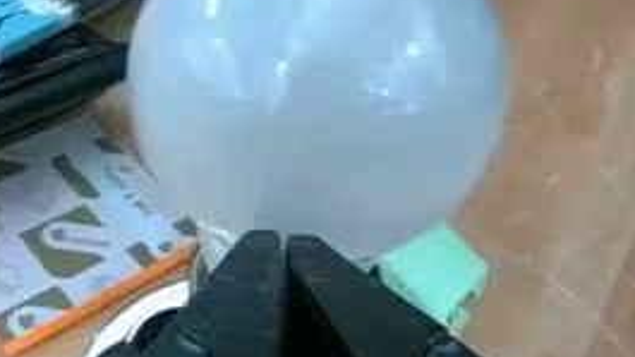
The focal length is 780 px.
Point 317,221 closer than 30 cm to the lens? (yes/no) Answer: Yes
Between point 343,192 and point 480,298, what's closest to the camera? Answer: point 343,192
From this vantage point, how far off is point 324,22? Give it in cm. Number only. Answer: 10.7
